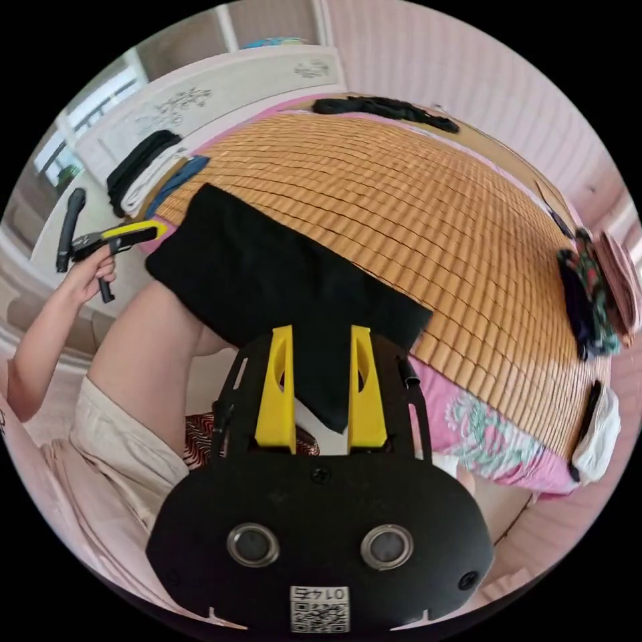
Distance of the spot at x=416, y=465 from the lens (cm)? Round it.
Answer:
4
How far away from the viewer does the spot at x=385, y=490 sit (cm)? Round it.
Answer:
4
please estimate depth for the spot at x=399, y=487
(Unit: cm) Round it.
Answer:
4
What is the distance between the spot at x=263, y=481 and the spot at x=366, y=287, measured point to point (cm)? Round it.
Answer:
22
